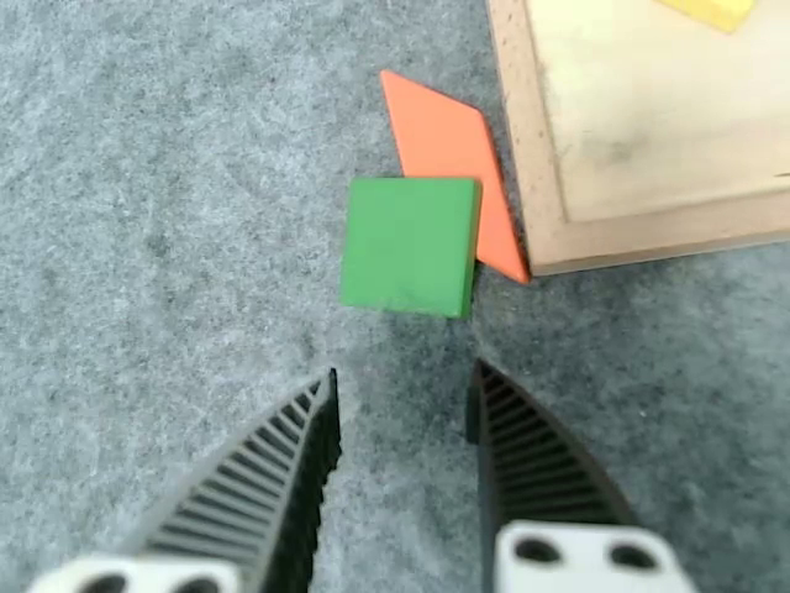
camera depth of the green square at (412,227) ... 14 cm
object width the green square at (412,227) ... 3 cm
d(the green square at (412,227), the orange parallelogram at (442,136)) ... 3 cm
